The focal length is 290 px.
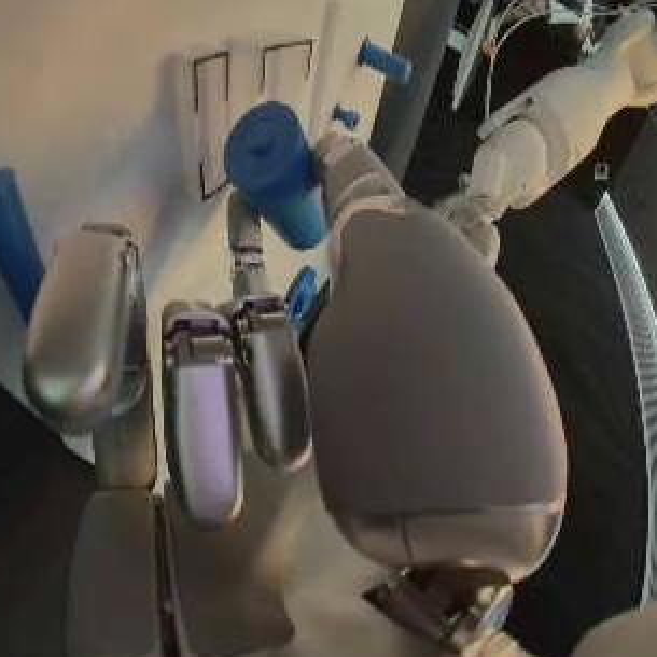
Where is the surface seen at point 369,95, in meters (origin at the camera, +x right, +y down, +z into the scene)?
(0.045, -0.191, 0.259)

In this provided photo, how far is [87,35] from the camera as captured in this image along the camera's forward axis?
0.165 ft

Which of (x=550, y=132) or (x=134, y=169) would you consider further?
(x=550, y=132)

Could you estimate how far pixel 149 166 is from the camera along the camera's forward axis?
0.100 m

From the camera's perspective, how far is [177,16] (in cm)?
7.2

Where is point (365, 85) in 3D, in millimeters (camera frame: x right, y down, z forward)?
(38, -185, 236)

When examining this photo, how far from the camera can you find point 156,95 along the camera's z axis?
85mm

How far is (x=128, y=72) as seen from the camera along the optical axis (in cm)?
7.0

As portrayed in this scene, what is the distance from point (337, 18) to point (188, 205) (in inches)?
5.61

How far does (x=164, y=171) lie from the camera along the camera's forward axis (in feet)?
0.354

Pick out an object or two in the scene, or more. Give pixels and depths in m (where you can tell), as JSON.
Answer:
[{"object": "small blue peg", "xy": [382, 59], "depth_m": 0.184}, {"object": "white task board", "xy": [61, 16]}]

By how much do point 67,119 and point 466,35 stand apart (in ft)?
5.836

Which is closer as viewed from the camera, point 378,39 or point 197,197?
point 197,197

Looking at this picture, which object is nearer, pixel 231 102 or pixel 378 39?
pixel 231 102

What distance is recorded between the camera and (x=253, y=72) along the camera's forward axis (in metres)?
0.103

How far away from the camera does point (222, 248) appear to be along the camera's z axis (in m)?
0.175

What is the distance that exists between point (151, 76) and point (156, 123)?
0.016m

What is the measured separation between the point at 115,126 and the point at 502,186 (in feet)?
1.395
